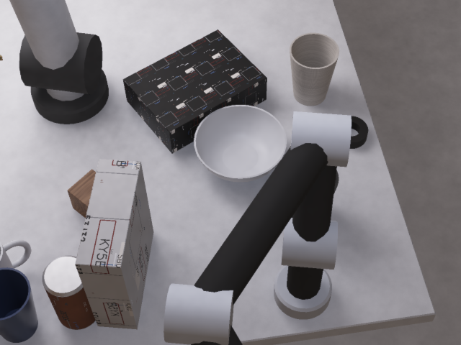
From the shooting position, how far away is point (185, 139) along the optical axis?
1378 mm

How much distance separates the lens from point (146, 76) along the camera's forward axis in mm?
1406

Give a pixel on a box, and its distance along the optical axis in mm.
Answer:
(116, 244), 1049 mm

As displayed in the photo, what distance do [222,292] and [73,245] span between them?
0.46 meters

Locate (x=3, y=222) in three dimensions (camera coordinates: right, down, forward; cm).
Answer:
(-37.8, 8.4, 130.6)

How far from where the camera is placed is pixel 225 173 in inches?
53.13

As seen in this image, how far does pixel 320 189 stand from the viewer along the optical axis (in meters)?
1.01

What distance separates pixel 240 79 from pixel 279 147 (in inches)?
5.87

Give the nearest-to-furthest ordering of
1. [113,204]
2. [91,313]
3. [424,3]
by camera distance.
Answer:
[113,204]
[91,313]
[424,3]

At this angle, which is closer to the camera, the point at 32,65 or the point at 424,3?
the point at 32,65

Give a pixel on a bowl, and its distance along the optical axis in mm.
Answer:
(240,143), 1390 mm

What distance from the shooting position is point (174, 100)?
4.505 feet

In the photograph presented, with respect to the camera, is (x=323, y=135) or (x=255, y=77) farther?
(x=255, y=77)

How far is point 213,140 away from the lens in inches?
54.34

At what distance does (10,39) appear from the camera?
5.083ft

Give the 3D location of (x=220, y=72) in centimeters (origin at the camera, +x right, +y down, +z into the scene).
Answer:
(-1.9, -18.1, 141.0)

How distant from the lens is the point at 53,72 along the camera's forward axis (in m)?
1.34

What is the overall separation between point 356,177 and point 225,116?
0.827ft

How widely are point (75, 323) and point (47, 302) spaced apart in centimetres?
7.7
